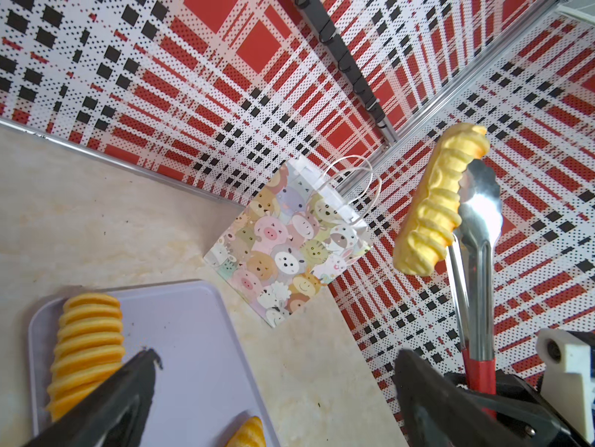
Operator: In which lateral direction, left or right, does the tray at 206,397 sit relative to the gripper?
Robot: Easy: left.
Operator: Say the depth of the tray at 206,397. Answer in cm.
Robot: The depth is 36.0 centimetres.
